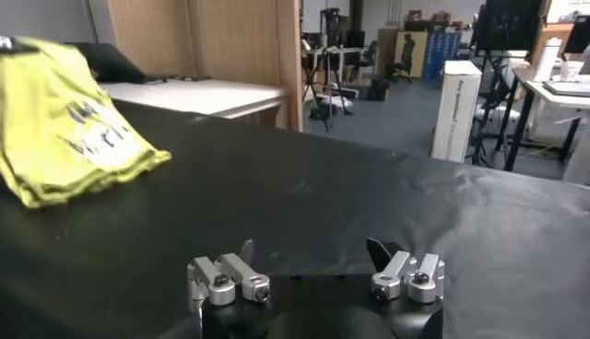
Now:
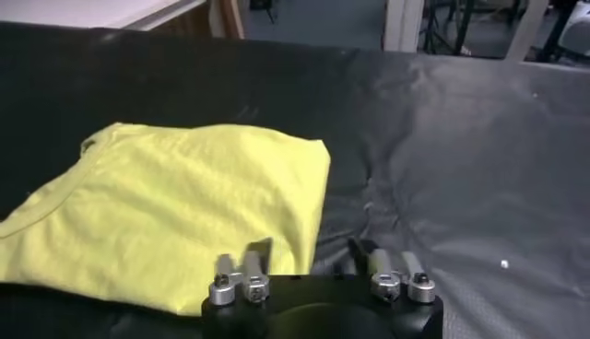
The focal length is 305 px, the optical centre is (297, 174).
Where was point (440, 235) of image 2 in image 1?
[484, 322]
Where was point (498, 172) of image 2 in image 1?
[548, 275]
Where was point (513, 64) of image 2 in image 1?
[560, 184]
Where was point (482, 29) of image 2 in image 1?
[531, 162]
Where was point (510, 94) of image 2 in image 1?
[558, 208]
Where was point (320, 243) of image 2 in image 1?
hidden
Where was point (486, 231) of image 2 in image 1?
[536, 329]
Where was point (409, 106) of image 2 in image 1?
[454, 204]
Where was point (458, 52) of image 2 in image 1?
hidden
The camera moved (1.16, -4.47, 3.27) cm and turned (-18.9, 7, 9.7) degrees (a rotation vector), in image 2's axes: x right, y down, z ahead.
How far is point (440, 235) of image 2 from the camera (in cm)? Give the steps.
In image 1: (484, 322)
Lens distortion: small
Without the rotation = (484, 322) rotated by (18.9, -7, -9.7) degrees = (435, 181)
Disparity in y = 181 - 235 = -54 px
Pixels from centre = 181 - 174 = 7 px
Depth = (focal length × move down - pixels from centre × move ahead) / disparity = (305 × (-4.47) - 7 × 3.27) / (-54) = (-1363.35 - 22.89) / (-54) = -1386.24 / (-54) = 25.7 cm
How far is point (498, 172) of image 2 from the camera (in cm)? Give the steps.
In image 1: (548, 275)
Lens distortion: small
Without the rotation = (548, 275) rotated by (18.9, -7, -9.7) degrees = (489, 132)
Disparity in y = 132 - 172 = -40 px
Pixels from centre = 132 - 174 = -42 px
Depth = (focal length × move down - pixels from centre × move ahead) / disparity = (305 × (-4.47) - (-42) × 3.27) / (-40) = (-1363.35 - (-137.34)) / (-40) = -1226.01 / (-40) = 30.7 cm
